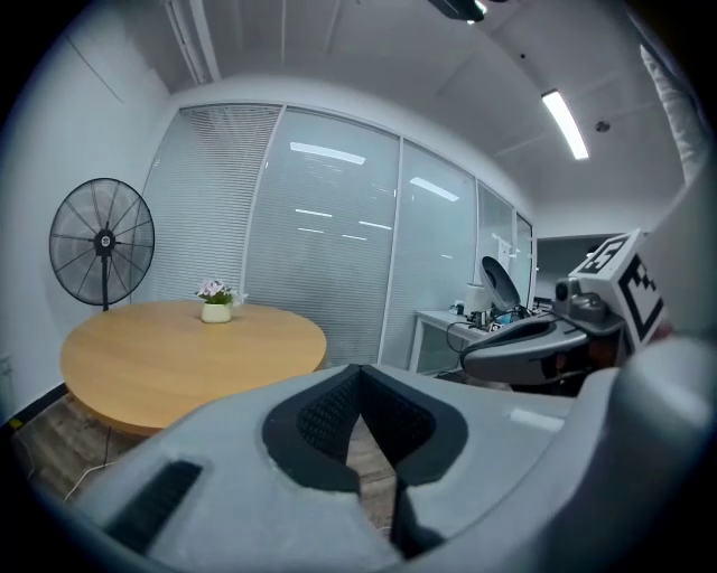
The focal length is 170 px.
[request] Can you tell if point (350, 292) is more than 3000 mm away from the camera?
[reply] No.
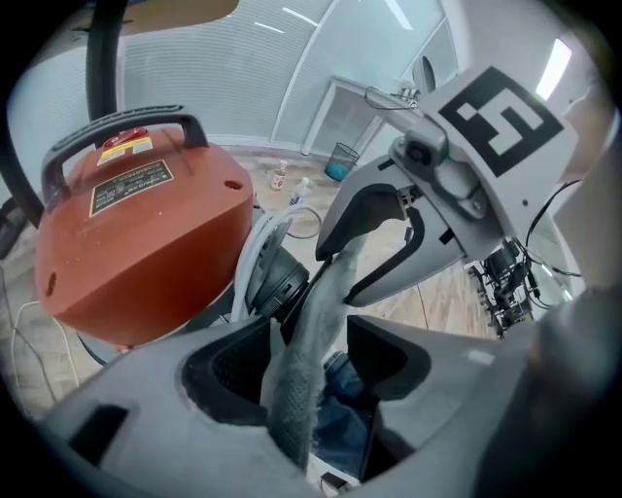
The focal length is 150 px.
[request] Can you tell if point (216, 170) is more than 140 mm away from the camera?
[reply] No.
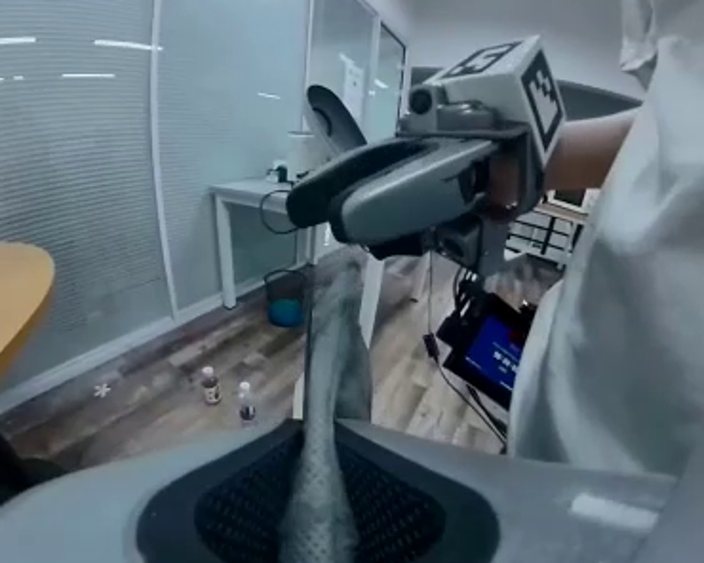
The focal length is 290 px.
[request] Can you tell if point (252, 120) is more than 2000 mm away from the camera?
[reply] No.
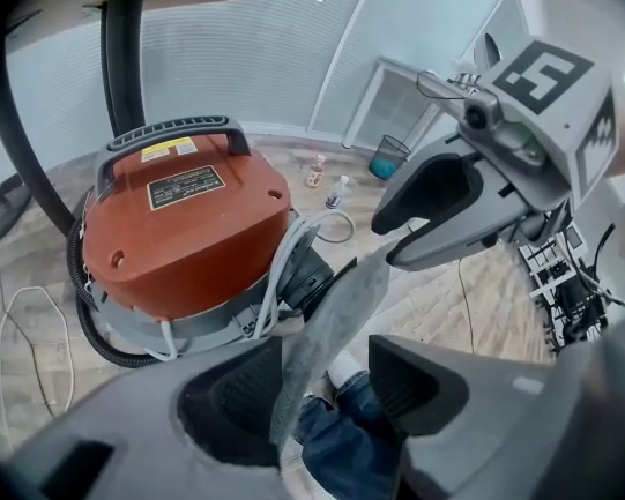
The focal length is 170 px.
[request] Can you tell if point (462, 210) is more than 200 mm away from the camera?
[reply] No.
